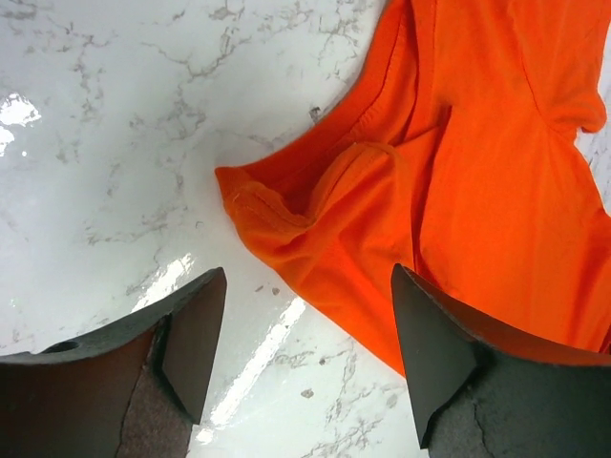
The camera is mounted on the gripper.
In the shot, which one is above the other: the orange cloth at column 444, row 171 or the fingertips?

the orange cloth at column 444, row 171

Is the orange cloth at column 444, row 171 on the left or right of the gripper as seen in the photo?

right

